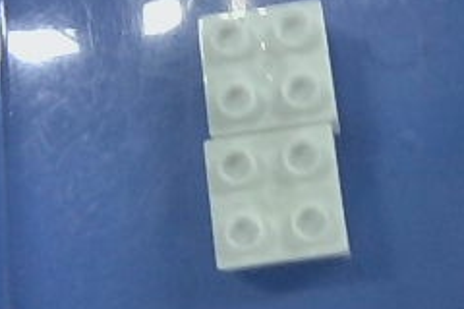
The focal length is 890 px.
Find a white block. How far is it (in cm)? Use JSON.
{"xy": [273, 180], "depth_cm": 21.5}
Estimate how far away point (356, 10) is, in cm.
24.5
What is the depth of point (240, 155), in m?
0.215
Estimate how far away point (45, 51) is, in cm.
24.6
